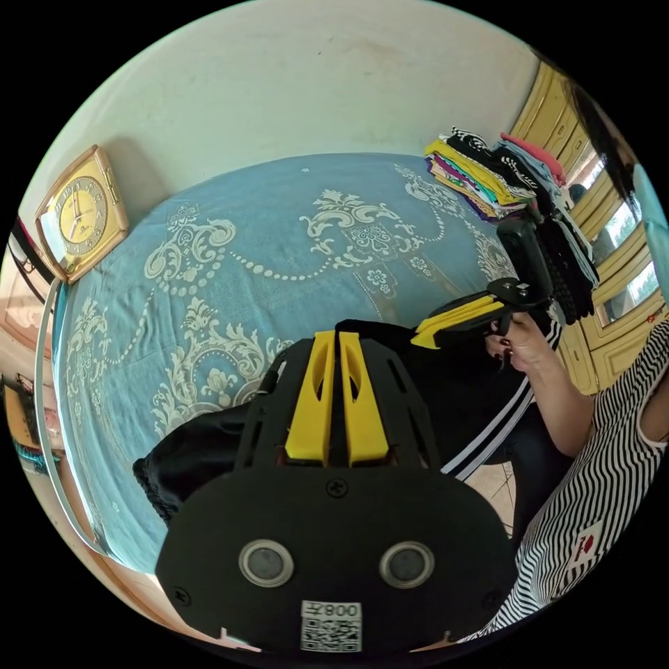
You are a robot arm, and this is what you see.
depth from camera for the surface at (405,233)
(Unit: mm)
496 mm.
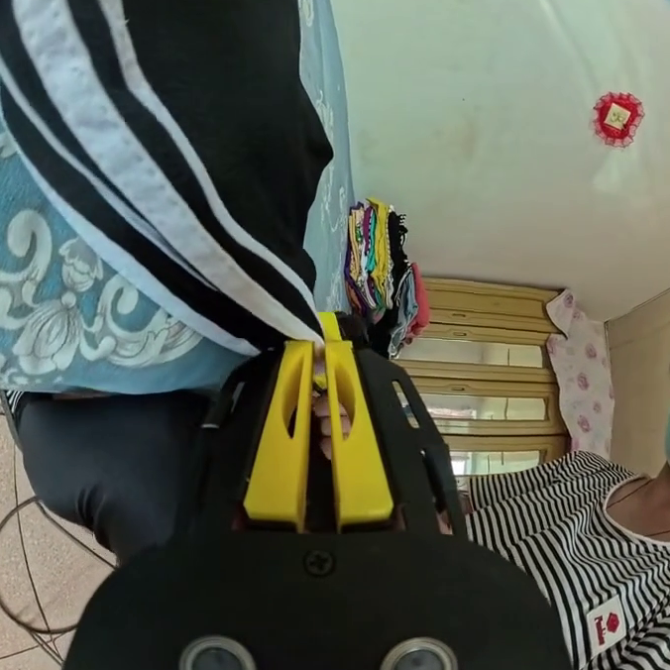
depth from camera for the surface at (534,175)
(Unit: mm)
1160 mm.
